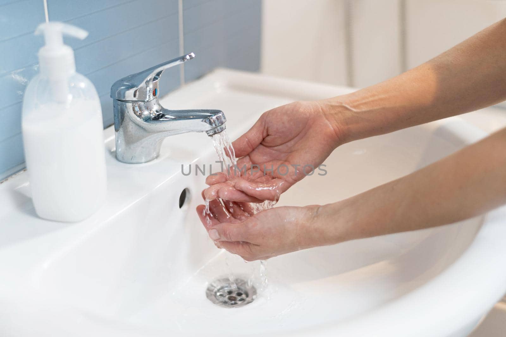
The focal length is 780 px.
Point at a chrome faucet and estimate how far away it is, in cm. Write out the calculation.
Location: (153, 116)
Edge pixels: (115, 118), (220, 110)
Size in pixels = √((220 - 115)² + (118 - 110)²) = 105 px
Real size ≈ 11.4 cm
Distance from the camera = focal length × real size / size in pixels = 780 × 11.4 / 105 = 84.7 cm
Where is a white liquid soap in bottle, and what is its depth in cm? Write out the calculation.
Location: (63, 132)
Edge pixels: (55, 21), (70, 221)
Size in pixels = √((70 - 55)² + (221 - 21)²) = 201 px
Real size ≈ 18.7 cm
Distance from the camera = focal length × real size / size in pixels = 780 × 18.7 / 201 = 72.6 cm
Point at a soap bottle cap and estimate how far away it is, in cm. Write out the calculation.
Location: (57, 49)
Edge pixels: (54, 77), (60, 22)
Size in pixels = √((60 - 54)² + (77 - 22)²) = 55 px
Real size ≈ 5.0 cm
Distance from the camera = focal length × real size / size in pixels = 780 × 5.0 / 55 = 70.9 cm
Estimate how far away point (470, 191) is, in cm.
69.9
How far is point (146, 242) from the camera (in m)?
0.841
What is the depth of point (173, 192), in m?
0.871
